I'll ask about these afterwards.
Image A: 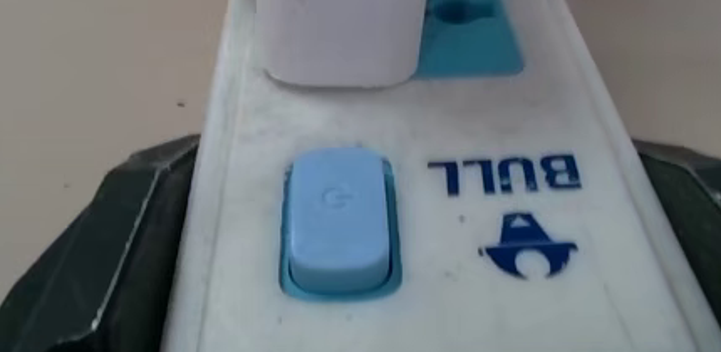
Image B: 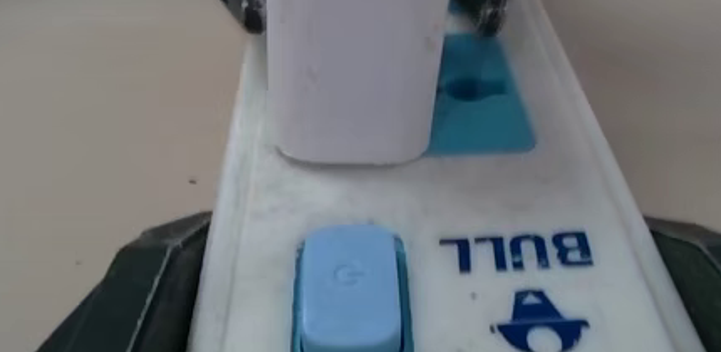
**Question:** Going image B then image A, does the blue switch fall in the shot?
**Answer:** no

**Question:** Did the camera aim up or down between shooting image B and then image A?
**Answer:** down

